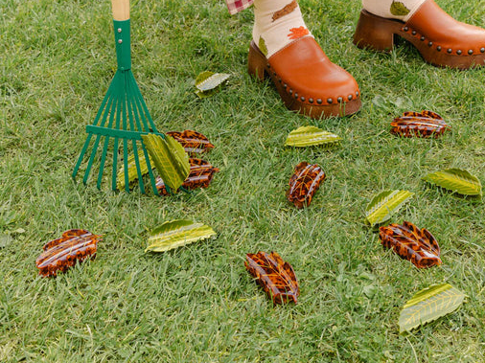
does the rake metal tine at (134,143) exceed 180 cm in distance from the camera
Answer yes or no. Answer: no
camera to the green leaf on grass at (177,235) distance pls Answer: about 131 cm
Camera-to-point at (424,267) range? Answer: about 128 cm
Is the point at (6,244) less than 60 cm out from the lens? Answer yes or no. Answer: no
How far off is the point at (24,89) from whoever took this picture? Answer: about 161 cm
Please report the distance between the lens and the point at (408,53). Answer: about 171 cm
